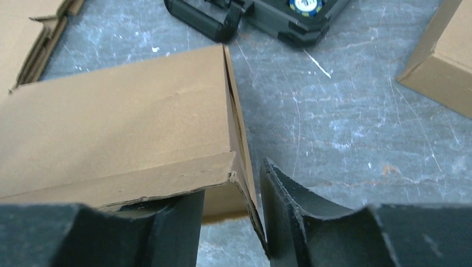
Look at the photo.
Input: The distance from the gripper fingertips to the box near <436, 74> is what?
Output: About 26.4 cm from the box near <436, 74>.
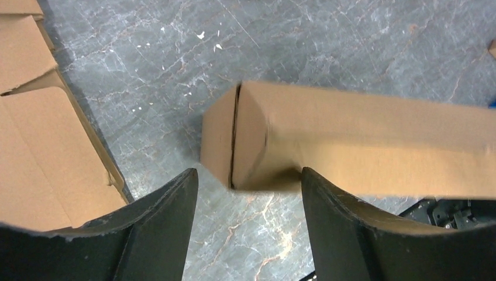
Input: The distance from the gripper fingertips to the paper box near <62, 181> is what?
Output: About 21.8 cm from the paper box near <62, 181>.
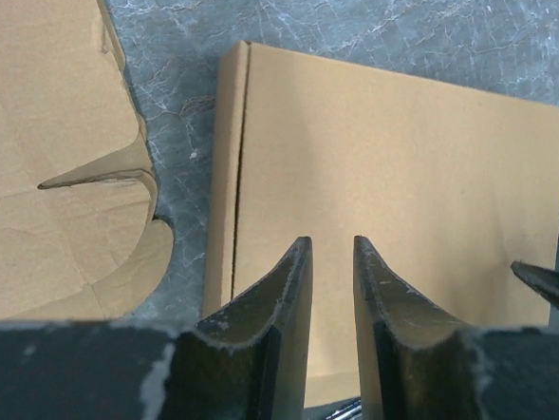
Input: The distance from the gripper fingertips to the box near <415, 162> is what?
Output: About 12.0 cm from the box near <415, 162>.
